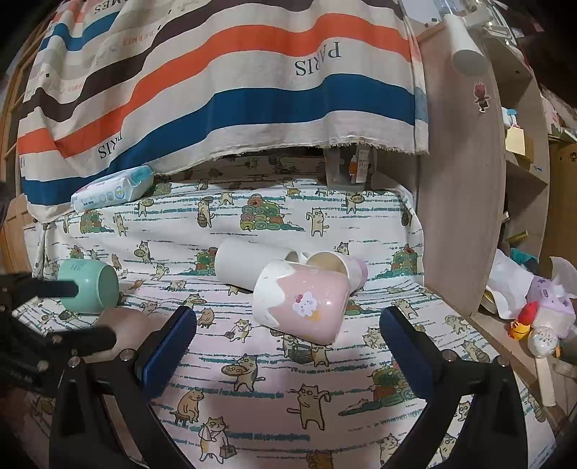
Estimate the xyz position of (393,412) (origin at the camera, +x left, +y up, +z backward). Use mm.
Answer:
(-92, -149, -136)

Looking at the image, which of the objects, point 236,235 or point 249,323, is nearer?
point 249,323

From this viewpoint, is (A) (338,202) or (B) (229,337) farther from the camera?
(A) (338,202)

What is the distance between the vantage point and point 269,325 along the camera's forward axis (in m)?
0.232

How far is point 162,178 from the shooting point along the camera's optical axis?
0.466 meters

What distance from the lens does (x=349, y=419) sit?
0.138 m

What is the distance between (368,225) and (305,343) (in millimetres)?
257

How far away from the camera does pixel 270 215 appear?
1.248ft

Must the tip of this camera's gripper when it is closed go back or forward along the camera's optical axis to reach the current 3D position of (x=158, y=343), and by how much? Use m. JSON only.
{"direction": "back", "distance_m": 0.057}

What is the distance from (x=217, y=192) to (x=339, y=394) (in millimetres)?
359

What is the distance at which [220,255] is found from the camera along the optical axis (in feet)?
1.075

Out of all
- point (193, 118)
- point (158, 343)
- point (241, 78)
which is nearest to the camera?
point (158, 343)

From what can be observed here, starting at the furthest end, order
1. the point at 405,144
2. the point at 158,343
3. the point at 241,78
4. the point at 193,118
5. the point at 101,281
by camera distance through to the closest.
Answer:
1. the point at 193,118
2. the point at 405,144
3. the point at 241,78
4. the point at 101,281
5. the point at 158,343

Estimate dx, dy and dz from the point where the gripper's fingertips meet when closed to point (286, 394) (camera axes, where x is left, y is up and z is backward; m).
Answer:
(0.003, -0.101, -0.038)

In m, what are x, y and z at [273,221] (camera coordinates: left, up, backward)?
(0.025, 0.038, -0.383)

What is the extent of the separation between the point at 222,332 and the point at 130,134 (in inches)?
18.39

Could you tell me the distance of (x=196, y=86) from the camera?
1.013 ft

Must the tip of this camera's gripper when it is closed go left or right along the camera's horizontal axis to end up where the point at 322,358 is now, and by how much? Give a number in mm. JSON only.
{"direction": "right", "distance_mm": 36}

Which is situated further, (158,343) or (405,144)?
(405,144)

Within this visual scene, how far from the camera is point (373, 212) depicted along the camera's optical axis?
0.395 metres

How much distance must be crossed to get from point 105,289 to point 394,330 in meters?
0.359

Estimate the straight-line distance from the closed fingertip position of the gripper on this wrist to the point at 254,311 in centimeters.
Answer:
11.4

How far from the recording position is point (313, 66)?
30.4 cm

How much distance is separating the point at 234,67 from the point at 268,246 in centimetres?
30.3

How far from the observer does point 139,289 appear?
0.328 meters

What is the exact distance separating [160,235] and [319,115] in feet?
1.188

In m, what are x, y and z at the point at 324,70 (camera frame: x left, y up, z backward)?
(-0.058, 0.278, -0.275)
